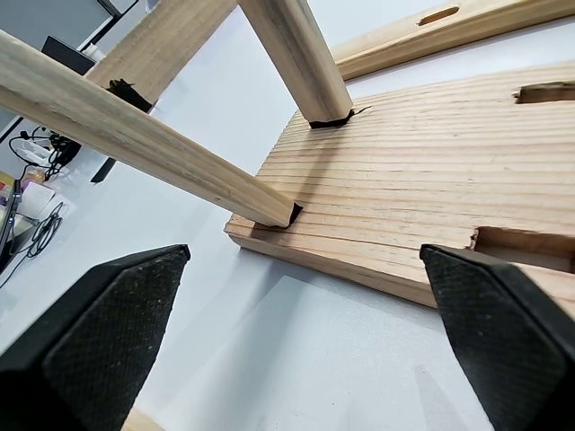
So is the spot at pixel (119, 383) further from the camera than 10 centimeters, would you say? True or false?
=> false
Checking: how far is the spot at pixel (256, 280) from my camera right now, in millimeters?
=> approximately 200 millimeters
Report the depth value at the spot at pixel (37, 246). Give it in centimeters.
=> approximately 56.6 centimeters
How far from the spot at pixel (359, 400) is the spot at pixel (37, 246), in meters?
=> approximately 0.721 meters
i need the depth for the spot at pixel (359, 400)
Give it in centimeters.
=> approximately 12.4 centimeters
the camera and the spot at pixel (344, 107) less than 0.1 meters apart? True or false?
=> false
